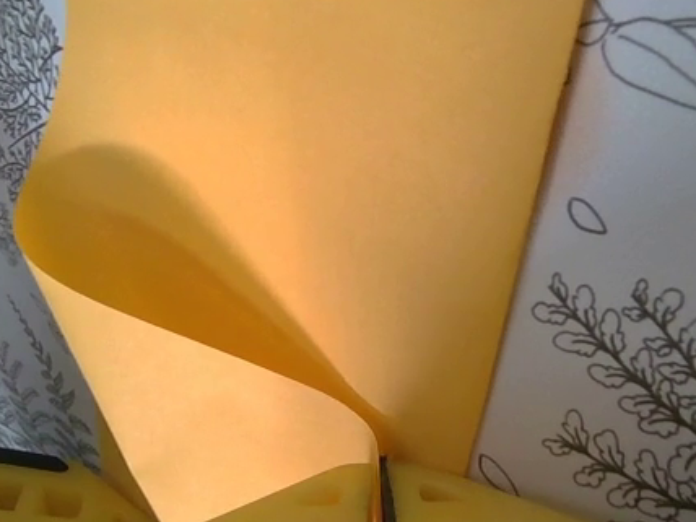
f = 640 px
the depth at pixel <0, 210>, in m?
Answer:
0.162 meters
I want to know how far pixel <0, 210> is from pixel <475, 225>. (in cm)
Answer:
13.7 centimeters
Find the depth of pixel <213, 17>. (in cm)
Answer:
8.5 centimeters
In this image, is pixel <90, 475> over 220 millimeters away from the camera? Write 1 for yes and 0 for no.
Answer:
0
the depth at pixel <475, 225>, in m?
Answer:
0.071 meters
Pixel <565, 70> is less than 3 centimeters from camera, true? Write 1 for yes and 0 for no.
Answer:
0
